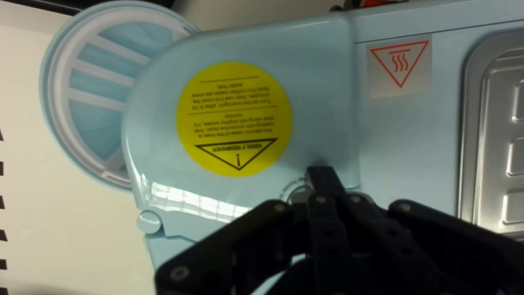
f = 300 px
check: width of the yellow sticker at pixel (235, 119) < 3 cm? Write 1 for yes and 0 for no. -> 0
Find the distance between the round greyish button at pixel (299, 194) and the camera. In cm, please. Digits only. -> 17
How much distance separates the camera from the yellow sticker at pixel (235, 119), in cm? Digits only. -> 16
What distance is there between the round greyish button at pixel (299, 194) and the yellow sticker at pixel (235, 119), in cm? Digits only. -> 6
